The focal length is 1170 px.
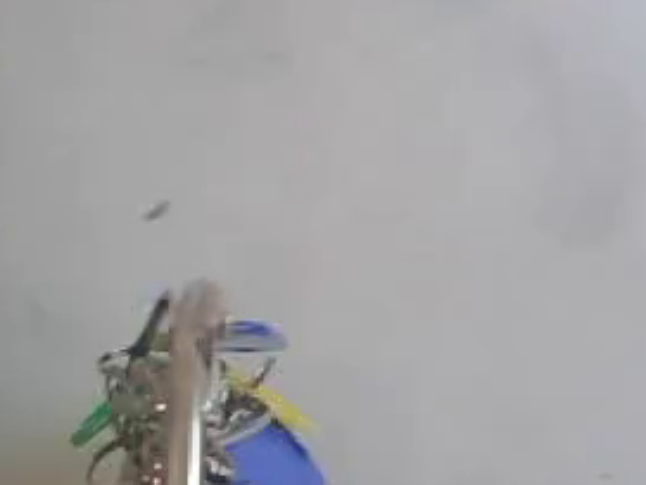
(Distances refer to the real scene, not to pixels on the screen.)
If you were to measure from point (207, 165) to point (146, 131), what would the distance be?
0.062ft

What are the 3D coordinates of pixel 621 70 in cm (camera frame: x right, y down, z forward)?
(8.6, -5.0, 36.2)

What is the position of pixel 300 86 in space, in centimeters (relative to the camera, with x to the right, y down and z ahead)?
(-0.6, -4.3, 32.7)

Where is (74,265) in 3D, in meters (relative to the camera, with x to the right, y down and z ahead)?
(-0.064, 0.006, 0.298)

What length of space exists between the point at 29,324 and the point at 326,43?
0.375 feet

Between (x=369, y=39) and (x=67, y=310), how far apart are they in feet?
0.38

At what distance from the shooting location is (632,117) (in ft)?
1.18

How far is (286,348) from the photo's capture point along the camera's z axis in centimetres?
31.4

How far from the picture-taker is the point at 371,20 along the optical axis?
1.109 feet

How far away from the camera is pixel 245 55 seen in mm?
324

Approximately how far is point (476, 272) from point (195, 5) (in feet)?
0.35

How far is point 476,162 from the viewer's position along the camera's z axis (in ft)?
1.12

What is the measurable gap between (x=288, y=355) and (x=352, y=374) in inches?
0.74

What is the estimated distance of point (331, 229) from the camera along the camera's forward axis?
12.74 inches

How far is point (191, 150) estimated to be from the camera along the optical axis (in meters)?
0.31

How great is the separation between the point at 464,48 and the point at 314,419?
11.5 cm

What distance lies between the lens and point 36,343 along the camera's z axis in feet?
0.96

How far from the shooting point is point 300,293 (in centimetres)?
31.7
